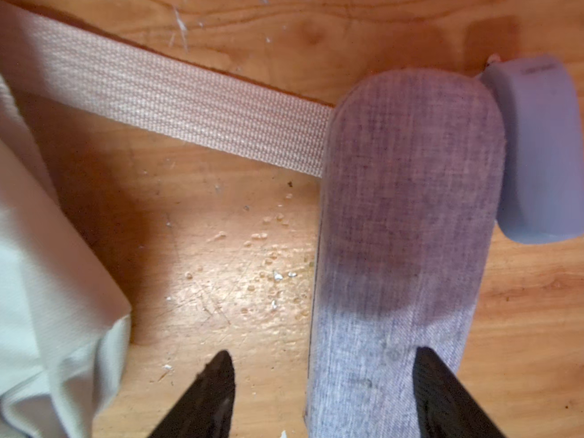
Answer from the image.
the grey fabric pouch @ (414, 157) alignment move from the gripper's centerline (millimetres; use signs: + is right and down) ... (28, -55)
distance from camera to the grey fabric pouch (millimetres) ... 90
